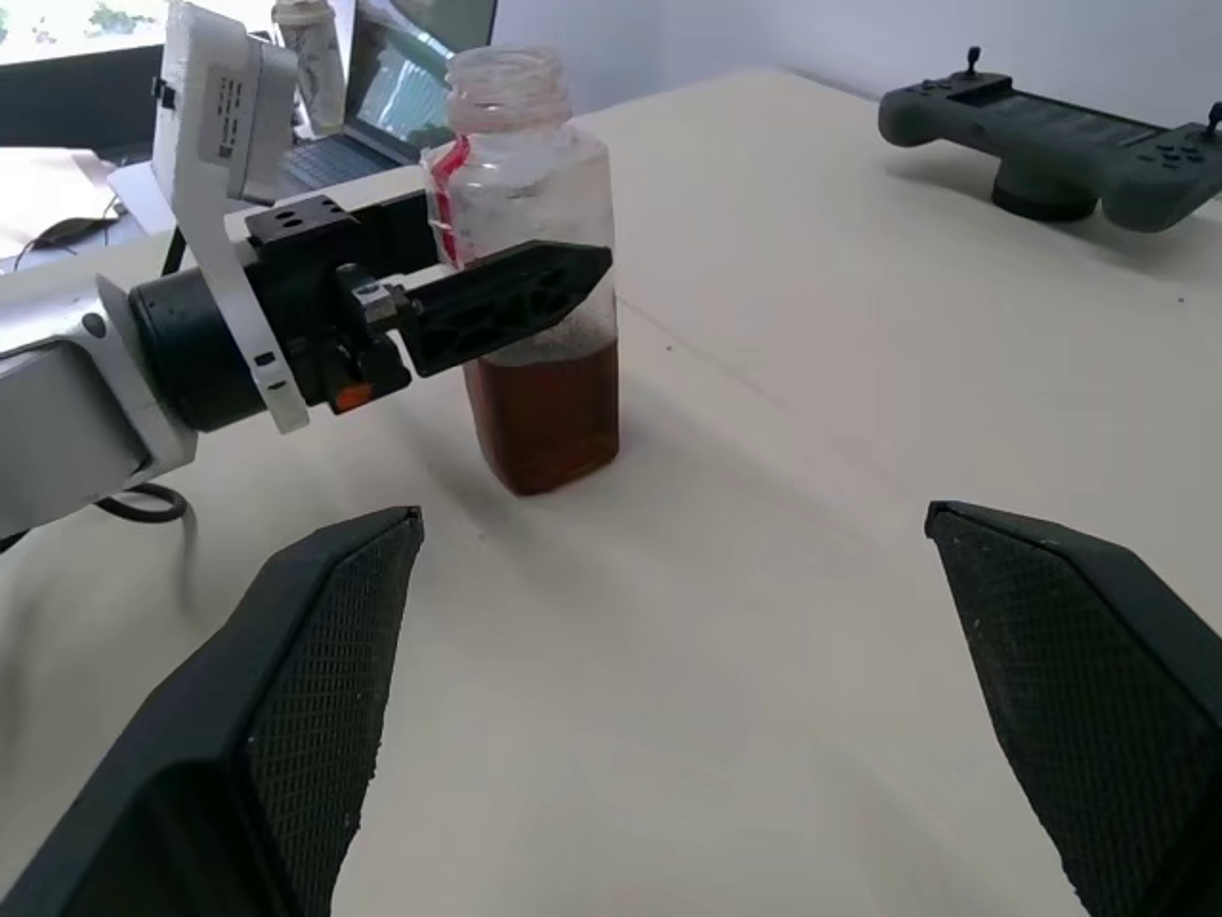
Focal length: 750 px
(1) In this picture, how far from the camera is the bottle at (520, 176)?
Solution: 243 millimetres.
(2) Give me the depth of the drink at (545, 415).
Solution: 295 millimetres.
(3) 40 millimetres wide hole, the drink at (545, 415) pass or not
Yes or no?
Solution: No.
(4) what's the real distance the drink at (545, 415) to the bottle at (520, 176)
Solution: 91 millimetres.
